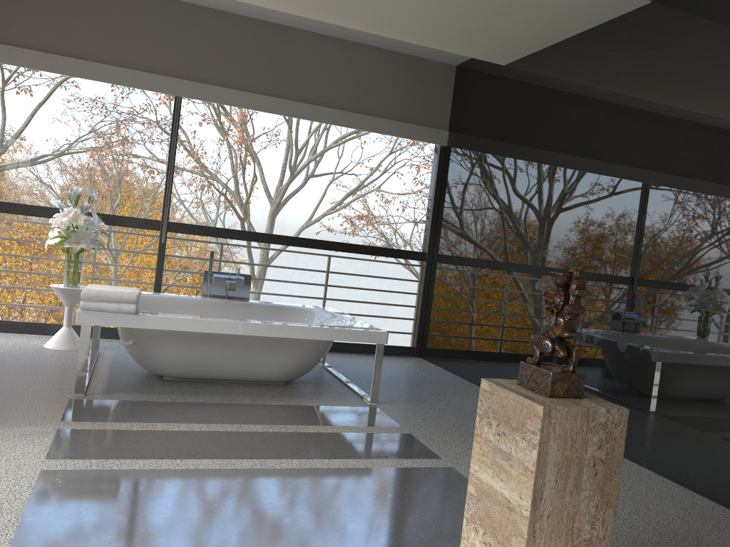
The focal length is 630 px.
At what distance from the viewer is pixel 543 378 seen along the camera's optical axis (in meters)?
1.83

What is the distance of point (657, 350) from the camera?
3.60 m

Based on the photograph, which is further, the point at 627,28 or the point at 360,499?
the point at 627,28

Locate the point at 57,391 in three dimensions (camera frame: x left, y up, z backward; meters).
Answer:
(1.82, -0.73, -3.74)

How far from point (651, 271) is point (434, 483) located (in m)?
1.83

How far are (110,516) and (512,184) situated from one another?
396 cm

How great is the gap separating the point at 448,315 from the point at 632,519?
331 cm

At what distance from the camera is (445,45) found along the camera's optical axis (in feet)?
17.1

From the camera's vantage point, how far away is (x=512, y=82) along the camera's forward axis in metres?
5.37

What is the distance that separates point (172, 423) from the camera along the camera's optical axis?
11.1 feet

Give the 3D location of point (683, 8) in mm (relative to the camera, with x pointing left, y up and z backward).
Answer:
(-1853, 1505, -3681)

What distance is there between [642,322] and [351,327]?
6.04 feet

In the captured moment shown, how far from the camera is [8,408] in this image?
3.32 m

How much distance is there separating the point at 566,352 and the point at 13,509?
1954 mm

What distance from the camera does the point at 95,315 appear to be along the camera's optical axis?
369 centimetres

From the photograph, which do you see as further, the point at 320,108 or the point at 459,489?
the point at 320,108

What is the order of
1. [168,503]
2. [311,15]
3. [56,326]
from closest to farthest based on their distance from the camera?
[168,503]
[311,15]
[56,326]

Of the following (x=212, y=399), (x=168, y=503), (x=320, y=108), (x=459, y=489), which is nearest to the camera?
(x=168, y=503)

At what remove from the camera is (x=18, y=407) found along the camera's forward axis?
3357 millimetres

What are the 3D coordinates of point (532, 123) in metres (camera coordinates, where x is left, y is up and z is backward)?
(-1.33, 1.14, -5.01)

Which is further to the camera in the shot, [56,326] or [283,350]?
[56,326]

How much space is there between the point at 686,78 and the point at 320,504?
305cm

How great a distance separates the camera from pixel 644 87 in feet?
12.8
